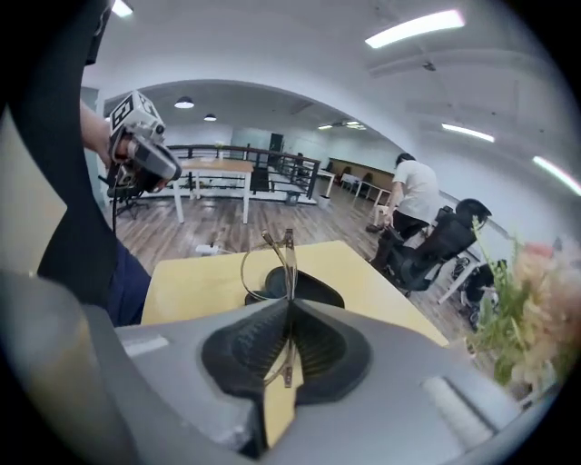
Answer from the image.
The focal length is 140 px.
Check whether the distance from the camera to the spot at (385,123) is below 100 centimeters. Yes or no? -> No
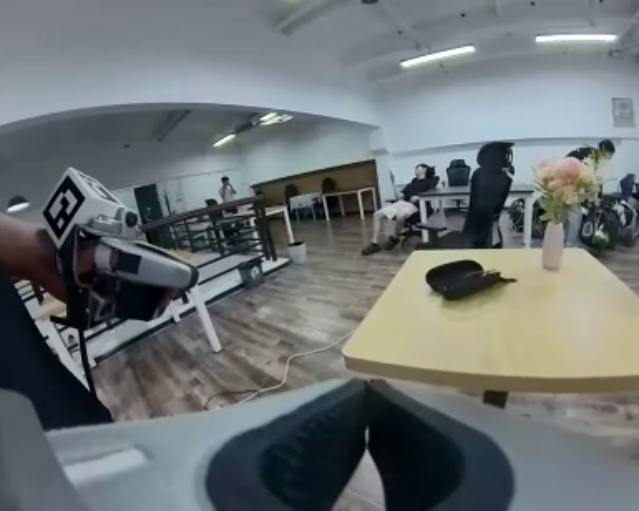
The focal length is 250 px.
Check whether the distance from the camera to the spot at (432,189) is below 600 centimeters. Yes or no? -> Yes
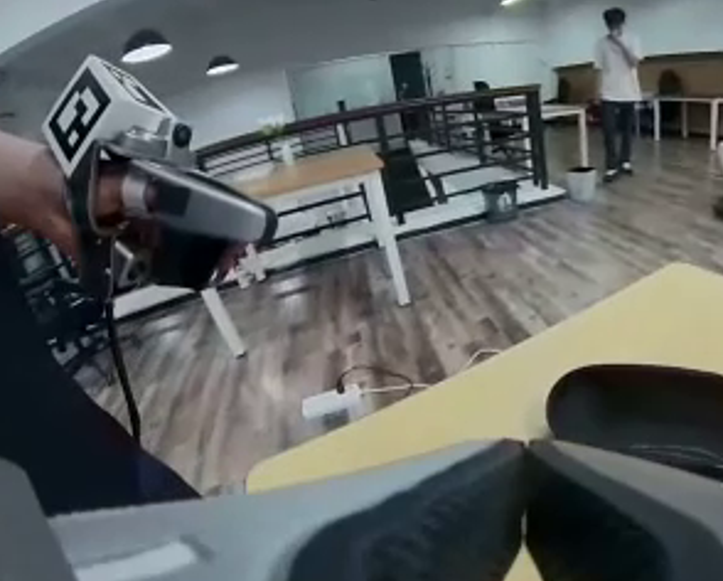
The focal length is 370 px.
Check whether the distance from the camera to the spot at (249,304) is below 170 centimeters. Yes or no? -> No
